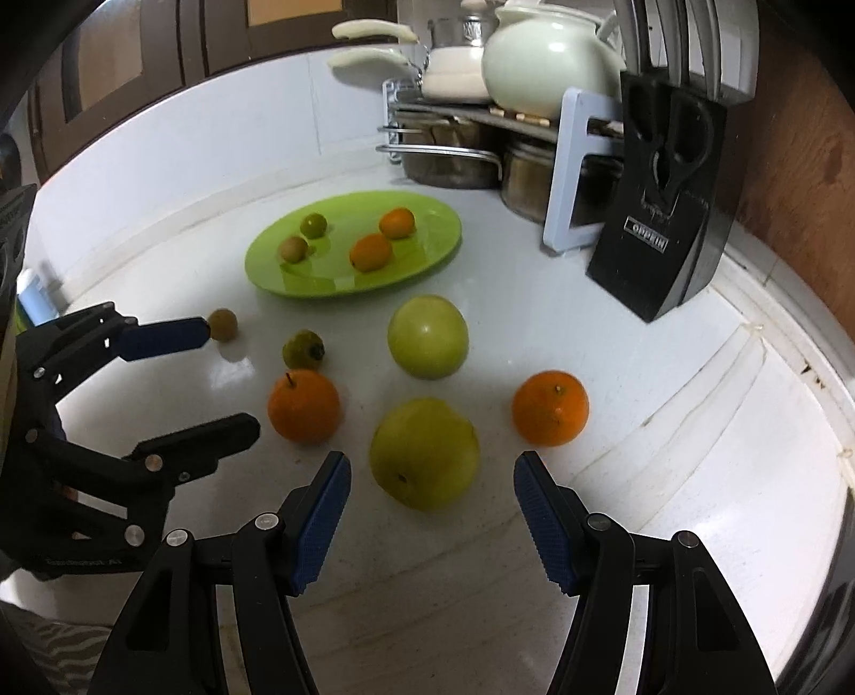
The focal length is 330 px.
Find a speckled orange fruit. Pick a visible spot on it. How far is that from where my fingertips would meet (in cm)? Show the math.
Where the fingertips would meet: at (435, 458), depth ≈ 12.9 cm
Speckled orange fruit: at (372, 252), depth ≈ 25.8 cm
Ahead = object depth − fingertip depth = 25.8 − 12.9 = 12.9 cm
Right of the fingertips ≈ -5.0 cm
Down from the fingertips ≈ -13.2 cm
Distance = √(ahead² + right² + down²) = √(12.9² + (-5.0)² + (-13.2)²) = 19.1 cm
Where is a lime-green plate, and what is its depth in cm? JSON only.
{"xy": [327, 273], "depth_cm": 27.9}
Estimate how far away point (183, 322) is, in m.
0.135
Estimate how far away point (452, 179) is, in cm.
41.4
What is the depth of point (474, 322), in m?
0.241
